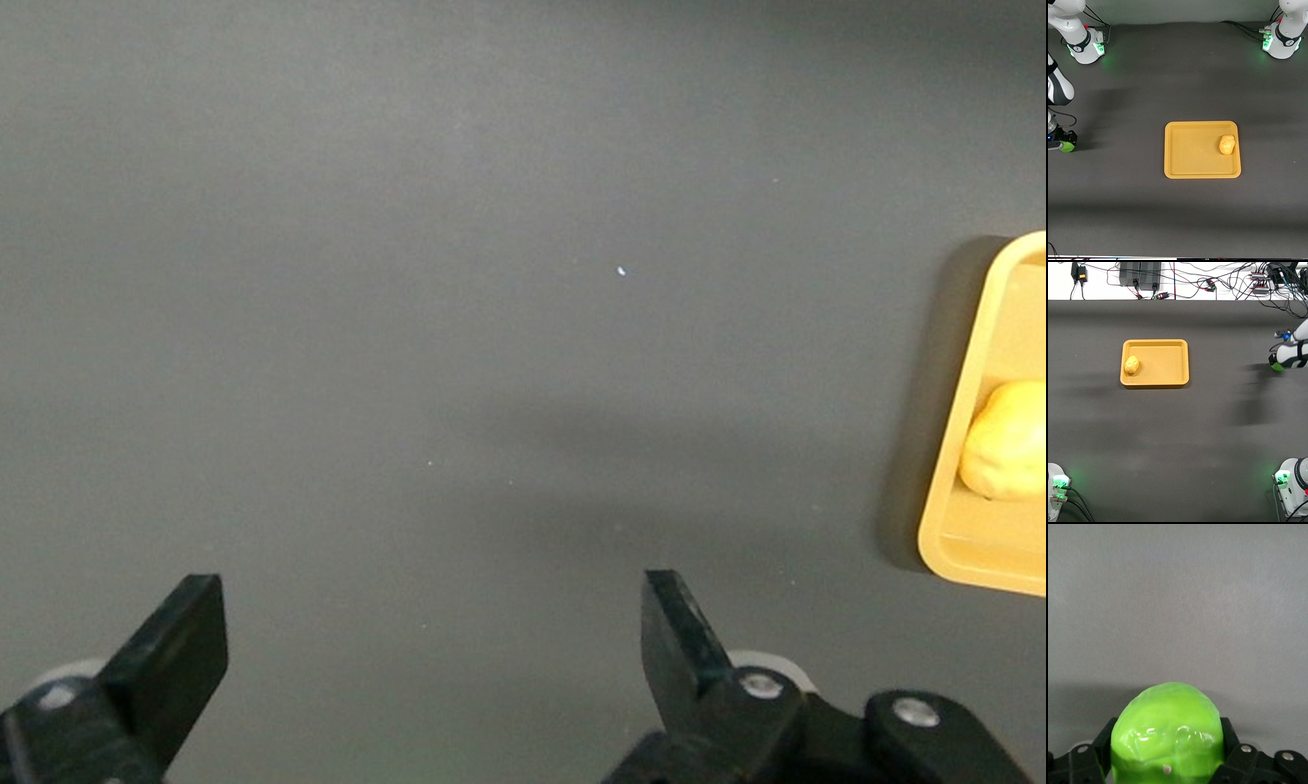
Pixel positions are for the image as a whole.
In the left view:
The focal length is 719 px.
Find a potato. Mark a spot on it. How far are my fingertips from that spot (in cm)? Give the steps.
Where the fingertips would meet: at (435, 619), depth ≈ 16.4 cm
Potato: at (1013, 436), depth ≈ 49.3 cm
Ahead = object depth - fingertip depth = 49.3 - 16.4 = 32.9 cm
Right of the fingertips ≈ 38.1 cm
Down from the fingertips ≈ 0.0 cm
Straight-line distance = sqrt(ahead^2 + right^2 + down^2) = sqrt(32.9^2 + 38.1^2 + 0.0^2) = 50.3 cm
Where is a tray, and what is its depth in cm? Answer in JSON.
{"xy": [985, 547], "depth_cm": 55.1}
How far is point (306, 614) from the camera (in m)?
0.615
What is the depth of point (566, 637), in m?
0.598
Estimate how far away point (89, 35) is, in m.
0.547
